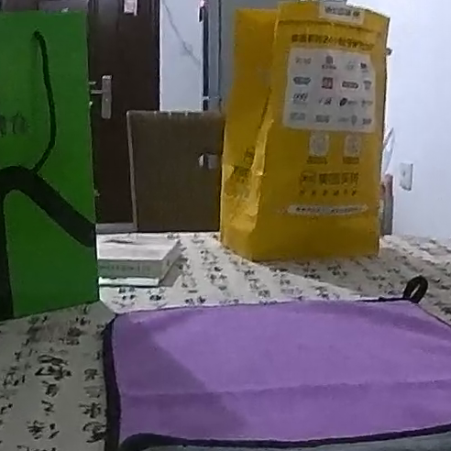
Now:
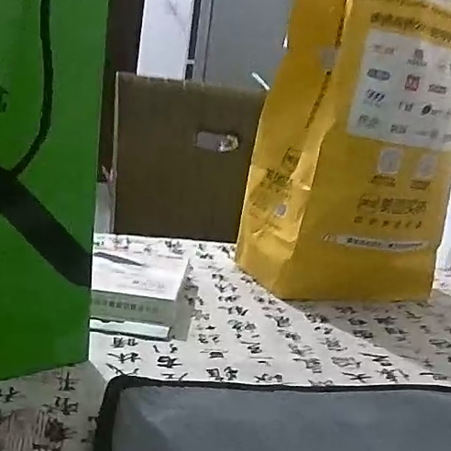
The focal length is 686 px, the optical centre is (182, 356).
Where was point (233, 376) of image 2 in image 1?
[202, 302]
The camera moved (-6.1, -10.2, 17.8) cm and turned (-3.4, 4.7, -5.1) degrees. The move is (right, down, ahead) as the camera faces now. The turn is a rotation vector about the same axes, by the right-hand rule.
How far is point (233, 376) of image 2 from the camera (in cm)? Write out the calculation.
Same point in image 1: (202, 302)
Lens distortion: small
Without the rotation = (202, 302) rotated by (3.4, -4.7, 5.1) degrees = (152, 260)
Shift in y = 260 − 376 = -116 px
Pixels from centre = 260 − 356 = -96 px
Depth = (focal length × move down − pixels from centre × move ahead) ÷ shift = (686 × (-10.2) − (-96) × 17.8) ÷ (-116) = (-6997.2 − (-1708.8)) ÷ (-116) = -5288.4 ÷ (-116) = 45.6 cm
